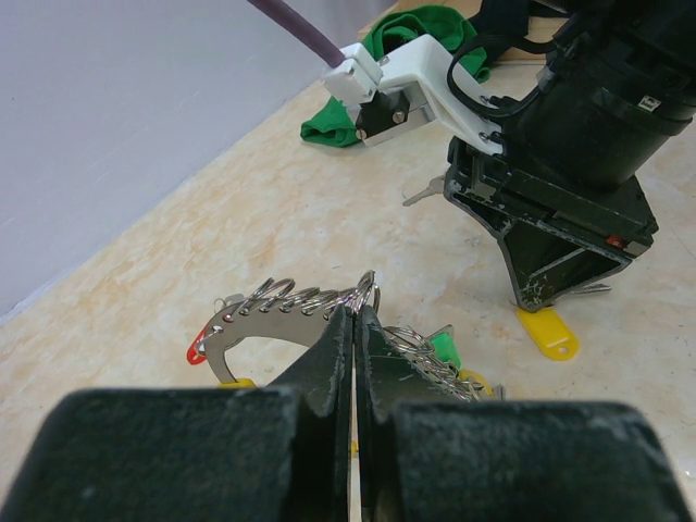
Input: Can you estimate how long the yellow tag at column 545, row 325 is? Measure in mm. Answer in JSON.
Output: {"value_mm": 35}
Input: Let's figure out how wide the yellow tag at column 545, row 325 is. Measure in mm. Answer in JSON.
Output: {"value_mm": 22}
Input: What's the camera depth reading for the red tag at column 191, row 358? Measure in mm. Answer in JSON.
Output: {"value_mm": 353}
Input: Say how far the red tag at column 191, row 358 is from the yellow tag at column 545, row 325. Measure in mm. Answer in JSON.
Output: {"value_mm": 273}
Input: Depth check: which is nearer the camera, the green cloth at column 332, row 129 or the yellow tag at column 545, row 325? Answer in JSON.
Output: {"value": "yellow tag"}
